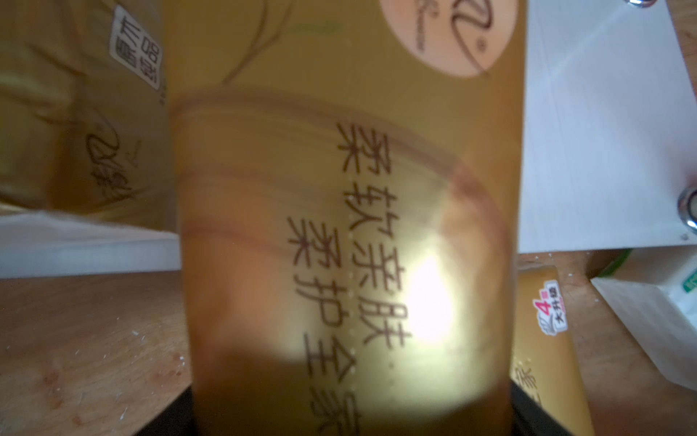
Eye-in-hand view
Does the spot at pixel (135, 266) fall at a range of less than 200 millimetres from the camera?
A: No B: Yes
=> B
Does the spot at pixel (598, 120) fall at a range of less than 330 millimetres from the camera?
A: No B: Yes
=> B
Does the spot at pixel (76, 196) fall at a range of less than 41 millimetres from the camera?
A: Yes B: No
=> B
